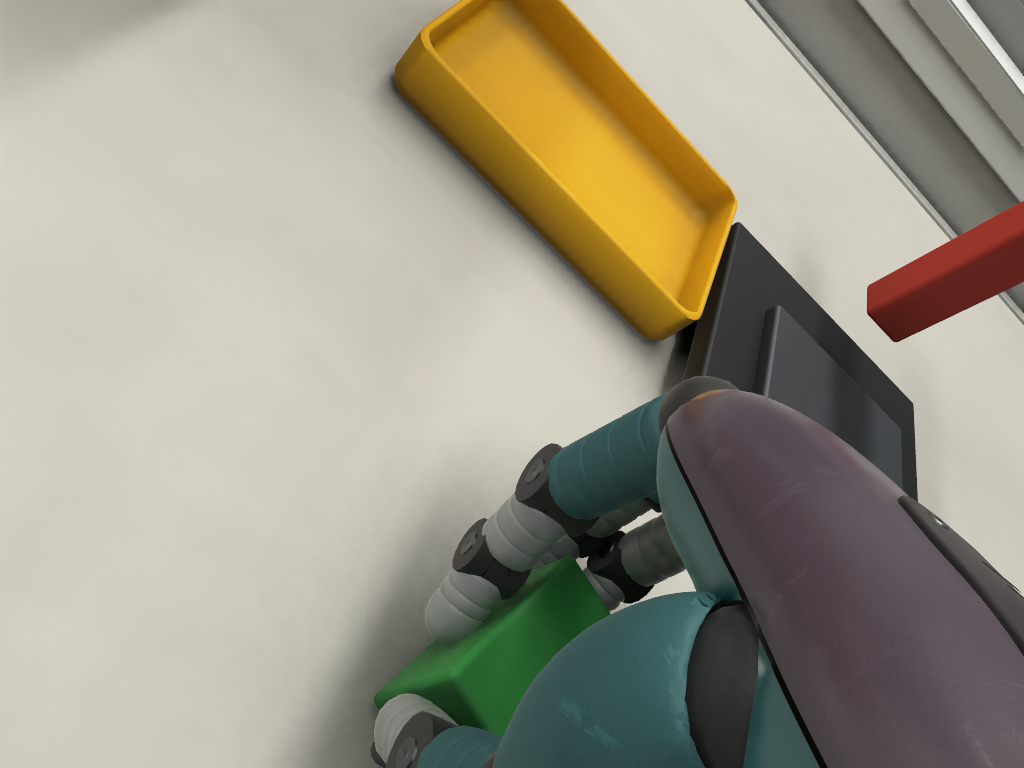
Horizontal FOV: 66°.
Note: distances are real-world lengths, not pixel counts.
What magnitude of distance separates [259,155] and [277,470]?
0.10m

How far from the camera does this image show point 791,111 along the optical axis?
1.819 feet

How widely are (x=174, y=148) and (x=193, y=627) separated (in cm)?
13.1

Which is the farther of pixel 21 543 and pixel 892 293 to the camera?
pixel 892 293

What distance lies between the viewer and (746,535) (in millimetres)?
101

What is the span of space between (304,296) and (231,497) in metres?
0.07

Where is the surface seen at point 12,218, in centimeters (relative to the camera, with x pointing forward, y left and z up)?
(18.3, 11.7, 3.9)

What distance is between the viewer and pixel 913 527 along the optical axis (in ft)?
0.33

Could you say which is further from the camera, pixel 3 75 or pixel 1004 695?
pixel 3 75

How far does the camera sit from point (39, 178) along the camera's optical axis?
191 millimetres

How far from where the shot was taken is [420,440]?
22.9 cm

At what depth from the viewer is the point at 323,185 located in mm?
248

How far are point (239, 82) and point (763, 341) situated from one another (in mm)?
221

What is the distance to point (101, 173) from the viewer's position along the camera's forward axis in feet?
0.66

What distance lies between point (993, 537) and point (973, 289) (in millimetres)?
207

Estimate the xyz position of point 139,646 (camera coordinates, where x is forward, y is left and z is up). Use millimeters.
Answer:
(162, 77, -54)

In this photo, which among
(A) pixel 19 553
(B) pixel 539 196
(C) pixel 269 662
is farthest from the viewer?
(B) pixel 539 196

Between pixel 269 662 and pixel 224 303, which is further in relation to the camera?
pixel 224 303

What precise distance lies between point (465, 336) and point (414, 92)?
0.10 meters

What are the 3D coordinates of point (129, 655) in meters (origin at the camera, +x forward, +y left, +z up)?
(0.160, 0.078, -0.055)

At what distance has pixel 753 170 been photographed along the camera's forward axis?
0.47m

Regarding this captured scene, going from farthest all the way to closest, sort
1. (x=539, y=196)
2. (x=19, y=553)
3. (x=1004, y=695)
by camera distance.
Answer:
(x=539, y=196), (x=19, y=553), (x=1004, y=695)

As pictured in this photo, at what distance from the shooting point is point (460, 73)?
0.32m
